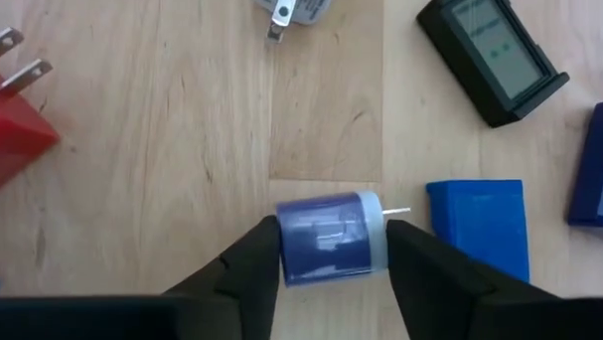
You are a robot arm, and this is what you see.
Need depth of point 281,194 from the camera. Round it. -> roughly 12 cm
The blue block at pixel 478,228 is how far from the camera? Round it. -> roughly 12 cm
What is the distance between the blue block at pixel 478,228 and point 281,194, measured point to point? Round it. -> roughly 8 cm
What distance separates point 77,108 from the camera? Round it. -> roughly 11 cm
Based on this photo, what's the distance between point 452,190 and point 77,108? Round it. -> roughly 14 cm
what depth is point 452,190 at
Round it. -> roughly 12 cm
